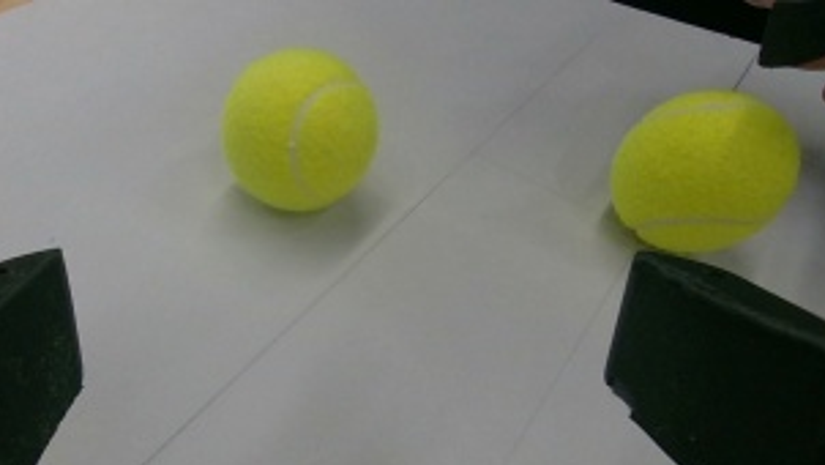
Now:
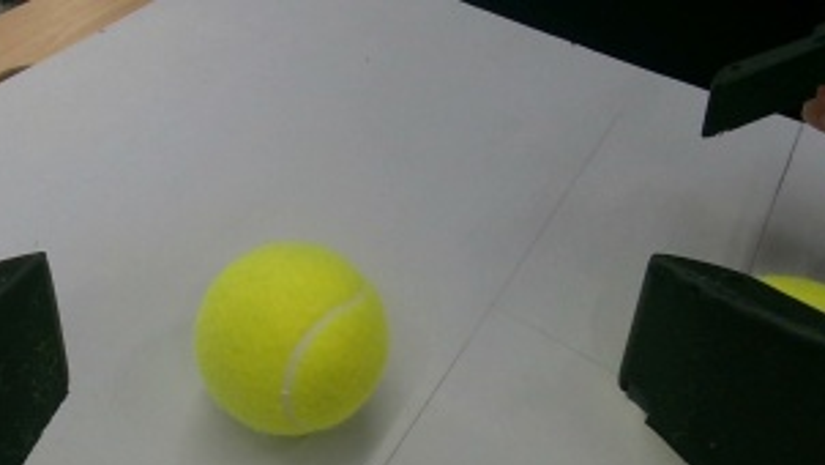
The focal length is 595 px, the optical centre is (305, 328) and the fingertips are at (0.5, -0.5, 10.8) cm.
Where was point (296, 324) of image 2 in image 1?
[302, 88]
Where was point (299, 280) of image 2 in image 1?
[305, 61]
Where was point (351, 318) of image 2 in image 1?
[346, 93]
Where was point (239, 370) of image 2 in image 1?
[254, 126]
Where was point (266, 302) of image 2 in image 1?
[280, 72]
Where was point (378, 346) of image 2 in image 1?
[369, 122]
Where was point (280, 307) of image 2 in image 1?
[290, 76]
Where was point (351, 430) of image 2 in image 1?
[347, 217]
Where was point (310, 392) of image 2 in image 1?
[311, 145]
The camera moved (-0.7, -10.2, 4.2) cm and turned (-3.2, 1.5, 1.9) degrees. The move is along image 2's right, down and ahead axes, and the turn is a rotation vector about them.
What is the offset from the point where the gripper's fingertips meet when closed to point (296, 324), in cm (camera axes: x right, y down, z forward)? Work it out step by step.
In image 1: (302, 88)
Lens distortion: small
With the camera's turn undone = (302, 88) rotated by (3.2, -1.5, -1.9) degrees = (277, 49)
Shift in y = 49 − 324 = -275 px
Pixels from centre = 49 − 328 = -279 px
Depth = (focal length × move down − pixels from centre × move ahead) / shift = (595 × (-10.2) − (-279) × 4.2) / (-275) = (-6069 − (-1171.8)) / (-275) = -4897.2 / (-275) = 17.8 cm
Right of the camera = (x − centre x) × depth / focal length = (296 − 305) × 17.8 / 595 = -0.3 cm
Down from the camera = (y − centre y) × depth / focal length = (324 − 328) × 17.8 / 595 = -0.1 cm
From the fingertips = (right, down, depth) − fingertips = (-0.3, -0.1, 17.8) − (0.5, -0.5, 10.8) = (-0.8, 0.4, 7.0) cm
Between the fingers? no
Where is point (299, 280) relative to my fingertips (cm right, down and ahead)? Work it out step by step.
In image 1: (305, 61)
Lens distortion: small
With the camera's turn undone = (305, 61) rotated by (3.2, -1.5, -1.9) degrees = (280, 20)
Shift in y = 20 − 280 = -260 px
Pixels from centre = 20 − 328 = -308 px
Depth = (focal length × move down − pixels from centre × move ahead) / shift = (595 × (-10.2) − (-308) × 4.2) / (-260) = (-6069 − (-1293.6)) / (-260) = -4775.4 / (-260) = 18.4 cm
Right of the camera = (x − centre x) × depth / focal length = (299 − 305) × 18.4 / 595 = -0.2 cm
Down from the camera = (y − centre y) × depth / focal length = (280 − 328) × 18.4 / 595 = -1.5 cm
From the fingertips = (right, down, depth) − fingertips = (-0.2, -1.5, 18.4) − (0.5, -0.5, 10.8) = (-0.7, -1.0, 7.6) cm
Between the fingers? no
